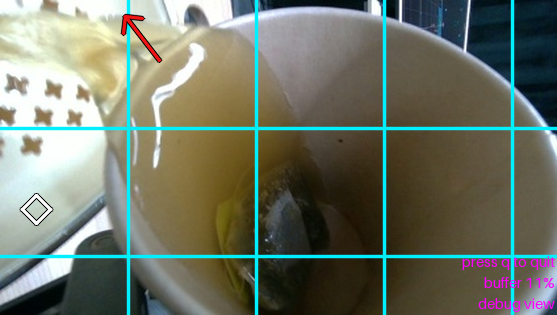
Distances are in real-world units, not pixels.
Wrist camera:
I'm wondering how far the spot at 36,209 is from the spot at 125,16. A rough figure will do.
17cm.
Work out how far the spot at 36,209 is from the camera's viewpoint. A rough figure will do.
19cm.
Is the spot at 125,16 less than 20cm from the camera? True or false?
False.
